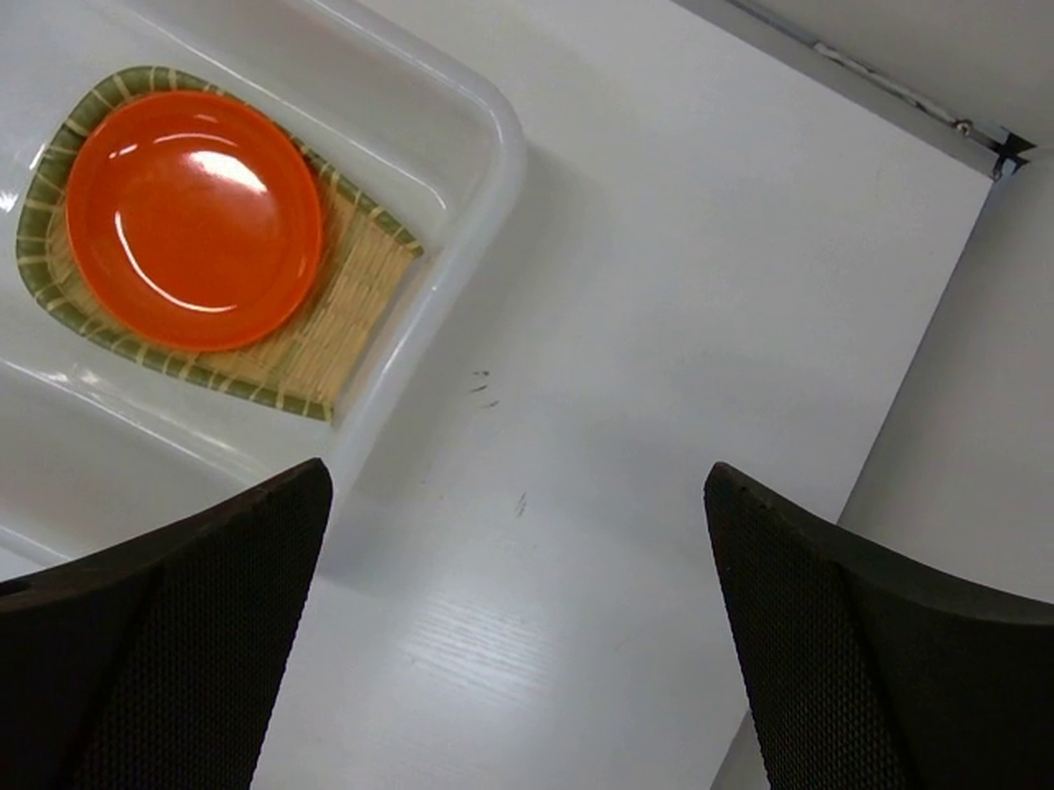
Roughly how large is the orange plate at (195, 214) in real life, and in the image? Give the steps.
Real span ≈ 14.9 cm
Edge pixels: (194, 92), (194, 349)
Apparent span = 349 − 92 = 257 px
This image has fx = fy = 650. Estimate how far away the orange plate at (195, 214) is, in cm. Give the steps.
Distance from the camera = focal length × real span / apparent span = 650 × 14.9 / 257 = 37.7 cm
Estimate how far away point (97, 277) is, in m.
0.38
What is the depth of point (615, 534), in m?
0.47
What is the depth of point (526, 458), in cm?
46.0
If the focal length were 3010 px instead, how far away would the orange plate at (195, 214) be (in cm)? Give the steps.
Distance from the camera = focal length × real span / apparent span = 3010 × 14.9 / 257 = 174.5 cm
